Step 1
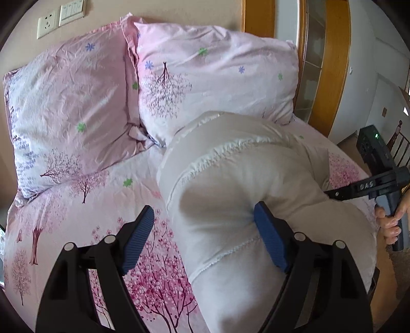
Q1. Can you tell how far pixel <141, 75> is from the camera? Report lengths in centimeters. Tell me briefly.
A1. Looks like 31.1 centimetres.

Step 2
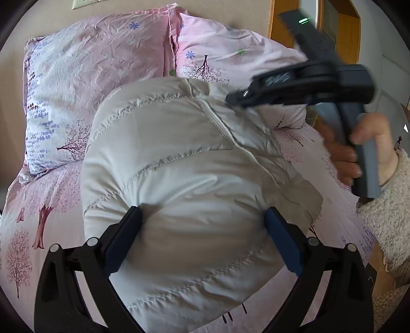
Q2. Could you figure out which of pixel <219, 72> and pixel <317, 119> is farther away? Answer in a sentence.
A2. It's pixel <317, 119>.

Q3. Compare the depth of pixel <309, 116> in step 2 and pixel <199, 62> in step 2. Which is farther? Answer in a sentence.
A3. Pixel <309, 116> in step 2 is the farther one.

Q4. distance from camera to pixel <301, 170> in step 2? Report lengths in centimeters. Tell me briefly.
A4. Estimated at 34.8 centimetres.

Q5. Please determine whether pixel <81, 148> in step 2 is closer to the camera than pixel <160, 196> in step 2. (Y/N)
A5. N

